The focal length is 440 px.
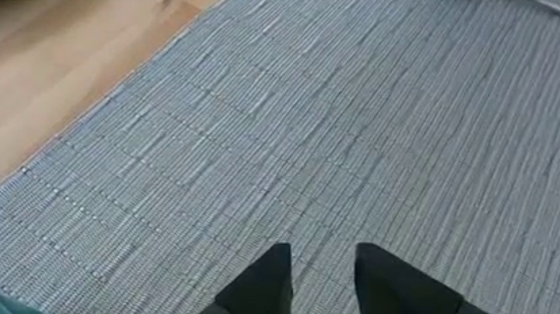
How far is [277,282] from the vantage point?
80mm

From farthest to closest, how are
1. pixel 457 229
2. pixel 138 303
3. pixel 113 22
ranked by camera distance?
pixel 113 22, pixel 457 229, pixel 138 303

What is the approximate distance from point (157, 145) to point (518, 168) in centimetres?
19.2

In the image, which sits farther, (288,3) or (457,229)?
(288,3)

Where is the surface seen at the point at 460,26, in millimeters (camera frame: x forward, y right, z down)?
(295, 119, -86)

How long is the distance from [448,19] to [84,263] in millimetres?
264

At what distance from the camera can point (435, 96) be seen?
258 mm

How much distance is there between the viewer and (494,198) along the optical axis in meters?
0.23

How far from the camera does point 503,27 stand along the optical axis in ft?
0.98

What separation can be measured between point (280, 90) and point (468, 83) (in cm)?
11.6

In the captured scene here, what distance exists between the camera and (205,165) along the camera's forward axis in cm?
21.8

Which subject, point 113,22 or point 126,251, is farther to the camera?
point 113,22

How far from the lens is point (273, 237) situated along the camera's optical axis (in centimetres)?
20.1

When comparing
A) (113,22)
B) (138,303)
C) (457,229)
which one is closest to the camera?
(138,303)

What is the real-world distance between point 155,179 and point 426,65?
17.4cm

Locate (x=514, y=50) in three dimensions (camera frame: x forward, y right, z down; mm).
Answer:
(288, 153, -69)

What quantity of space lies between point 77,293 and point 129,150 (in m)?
0.07

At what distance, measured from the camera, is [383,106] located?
0.821ft

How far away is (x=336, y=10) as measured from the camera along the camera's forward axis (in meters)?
0.29

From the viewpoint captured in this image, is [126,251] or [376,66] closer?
[126,251]

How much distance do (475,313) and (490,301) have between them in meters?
0.15

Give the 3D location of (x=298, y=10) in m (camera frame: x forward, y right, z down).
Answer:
(0.286, 0.012, -0.093)

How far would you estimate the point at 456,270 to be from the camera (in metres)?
0.20
